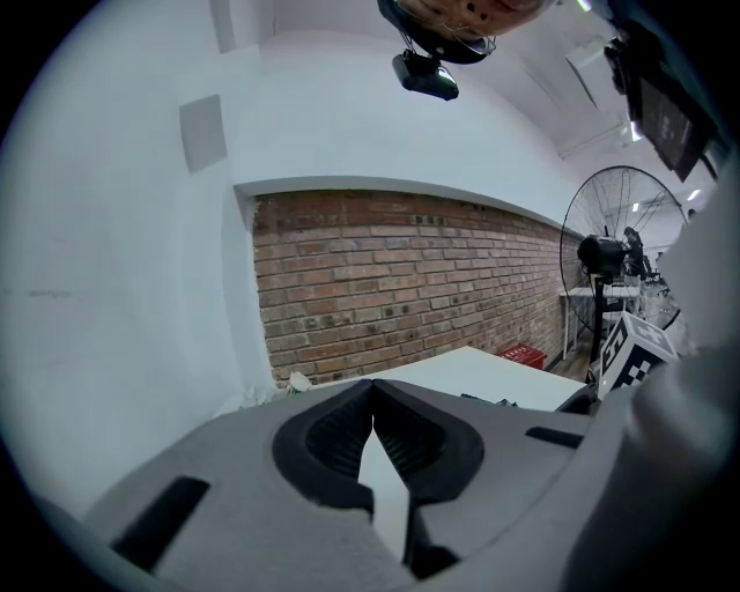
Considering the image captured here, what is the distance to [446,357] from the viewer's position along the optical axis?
535 mm

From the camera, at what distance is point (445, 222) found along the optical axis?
2.752 feet

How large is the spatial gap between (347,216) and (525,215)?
132.5 centimetres

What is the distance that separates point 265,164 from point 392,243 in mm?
587

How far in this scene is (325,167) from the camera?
522mm

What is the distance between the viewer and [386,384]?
3.71 inches

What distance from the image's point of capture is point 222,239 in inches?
15.72

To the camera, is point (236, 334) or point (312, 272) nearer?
point (236, 334)

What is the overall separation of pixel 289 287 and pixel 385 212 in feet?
1.73

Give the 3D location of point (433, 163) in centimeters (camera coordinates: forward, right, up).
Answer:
(64.2, 27.7, 59.0)

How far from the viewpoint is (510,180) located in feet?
2.68

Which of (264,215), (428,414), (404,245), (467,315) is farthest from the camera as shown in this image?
(467,315)

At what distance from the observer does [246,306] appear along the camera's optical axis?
52.3 cm

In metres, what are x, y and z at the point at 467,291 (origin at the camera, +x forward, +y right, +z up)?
(0.870, 0.524, 0.021)

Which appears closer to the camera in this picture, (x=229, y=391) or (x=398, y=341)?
(x=229, y=391)

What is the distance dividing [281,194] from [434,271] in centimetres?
76.8

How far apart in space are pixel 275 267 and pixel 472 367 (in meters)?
0.76

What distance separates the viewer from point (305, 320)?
2.136ft

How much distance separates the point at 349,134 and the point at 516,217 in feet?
4.27

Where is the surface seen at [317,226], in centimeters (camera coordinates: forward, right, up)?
(66.6, -21.7, 28.5)

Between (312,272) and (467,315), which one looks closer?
(312,272)

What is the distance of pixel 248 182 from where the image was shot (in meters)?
0.45

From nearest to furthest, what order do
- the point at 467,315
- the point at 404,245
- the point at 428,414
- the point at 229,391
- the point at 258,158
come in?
the point at 428,414
the point at 229,391
the point at 258,158
the point at 404,245
the point at 467,315
